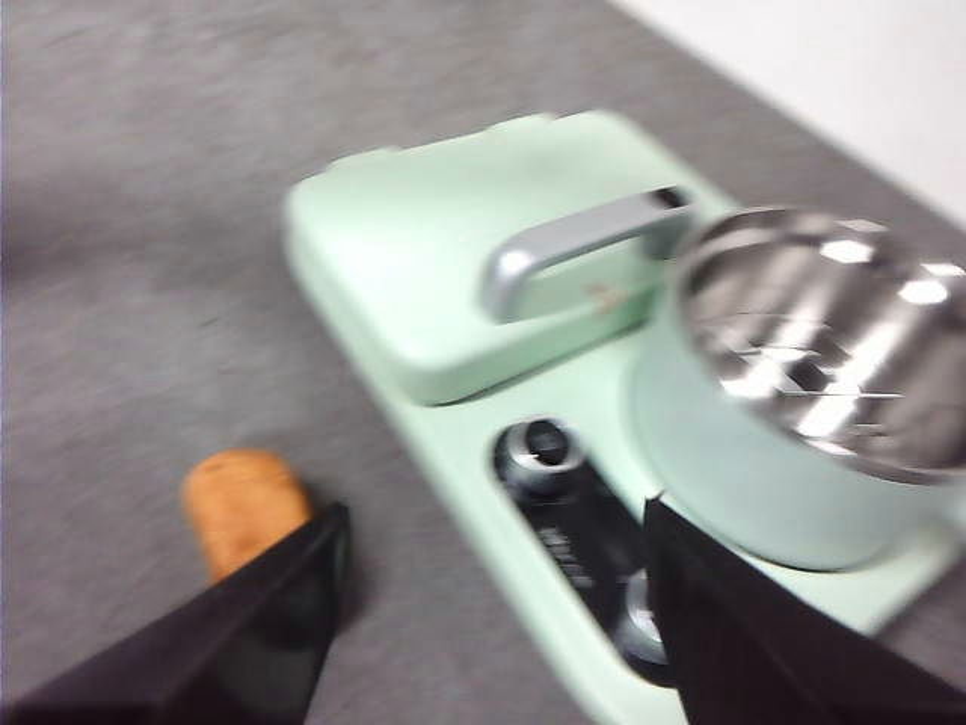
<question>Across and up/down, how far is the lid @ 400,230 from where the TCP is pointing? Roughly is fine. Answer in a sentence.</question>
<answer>The end effector points straight at the lid @ 400,230 after shifting 2 in left and 0 in up.</answer>
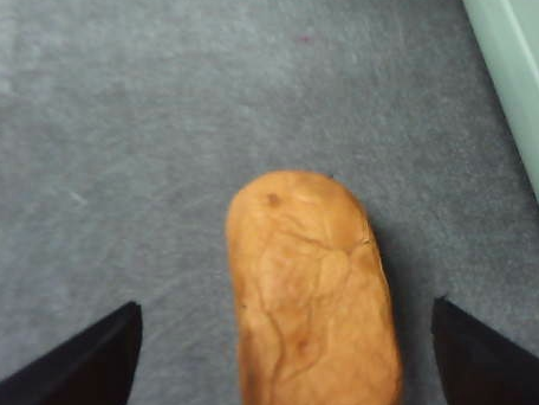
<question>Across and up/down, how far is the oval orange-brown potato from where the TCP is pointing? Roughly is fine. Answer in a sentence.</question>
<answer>The end effector points straight at the oval orange-brown potato after shifting 0 in right and 1 in down.</answer>
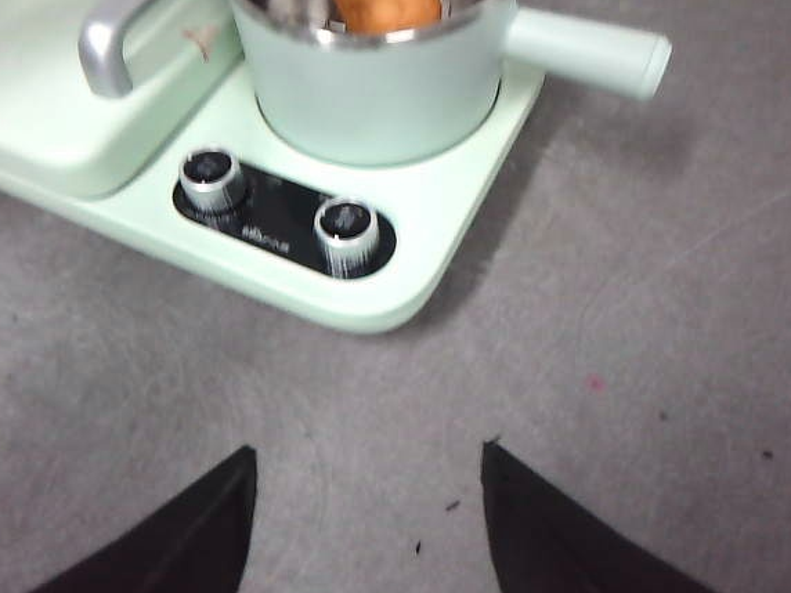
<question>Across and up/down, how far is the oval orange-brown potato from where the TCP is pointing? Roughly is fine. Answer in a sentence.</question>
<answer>The end effector points straight at the oval orange-brown potato after shifting 0 in right and 4 in up.</answer>
